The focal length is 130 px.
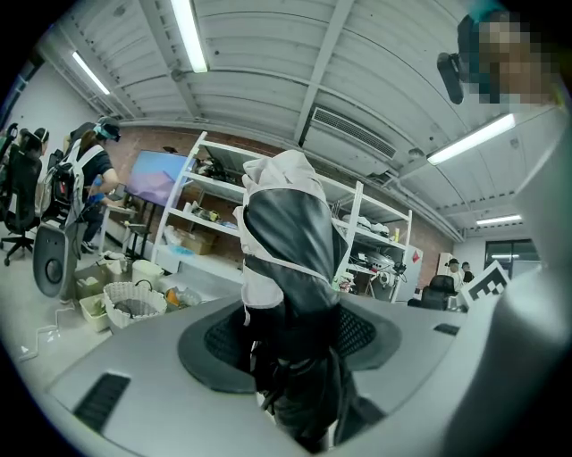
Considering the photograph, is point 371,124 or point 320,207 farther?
point 371,124

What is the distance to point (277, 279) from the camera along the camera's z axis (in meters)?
0.080

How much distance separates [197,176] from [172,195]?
35.7 centimetres

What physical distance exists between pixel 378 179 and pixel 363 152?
0.839 m

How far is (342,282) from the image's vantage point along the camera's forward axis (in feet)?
2.785

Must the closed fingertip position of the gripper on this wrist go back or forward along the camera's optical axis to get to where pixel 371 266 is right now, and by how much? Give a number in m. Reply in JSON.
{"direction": "forward", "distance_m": 1.288}

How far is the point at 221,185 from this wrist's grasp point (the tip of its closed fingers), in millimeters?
1414

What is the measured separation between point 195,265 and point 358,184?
2007 mm

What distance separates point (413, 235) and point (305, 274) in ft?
12.062

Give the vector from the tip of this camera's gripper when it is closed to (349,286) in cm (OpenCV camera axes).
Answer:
(41.3, 35.1, 72.9)

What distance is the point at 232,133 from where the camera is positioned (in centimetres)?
195.4

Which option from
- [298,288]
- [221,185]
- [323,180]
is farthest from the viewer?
[323,180]

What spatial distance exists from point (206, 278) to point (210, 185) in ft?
4.253

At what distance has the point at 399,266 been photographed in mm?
1423

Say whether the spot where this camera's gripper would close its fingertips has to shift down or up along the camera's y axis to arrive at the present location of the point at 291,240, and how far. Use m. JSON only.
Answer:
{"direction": "up", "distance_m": 0.045}

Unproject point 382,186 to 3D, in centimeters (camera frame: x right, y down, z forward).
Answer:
(174.6, -74.9, 215.0)

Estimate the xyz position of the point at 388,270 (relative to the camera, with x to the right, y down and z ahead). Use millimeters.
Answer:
(1268, 555, 1447)

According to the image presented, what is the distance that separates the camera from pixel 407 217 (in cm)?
158.3

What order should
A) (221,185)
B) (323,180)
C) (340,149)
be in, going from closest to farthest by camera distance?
1. (221,185)
2. (323,180)
3. (340,149)

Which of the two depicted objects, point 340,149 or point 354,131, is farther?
point 340,149

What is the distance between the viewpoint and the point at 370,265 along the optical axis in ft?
4.601

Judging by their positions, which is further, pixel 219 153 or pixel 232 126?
pixel 232 126

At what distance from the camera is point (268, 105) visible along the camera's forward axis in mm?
1610

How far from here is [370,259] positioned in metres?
1.643

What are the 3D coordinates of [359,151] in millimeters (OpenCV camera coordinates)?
(1018, -1092, 1654)

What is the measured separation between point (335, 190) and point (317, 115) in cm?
98.4

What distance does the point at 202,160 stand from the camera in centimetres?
130.5
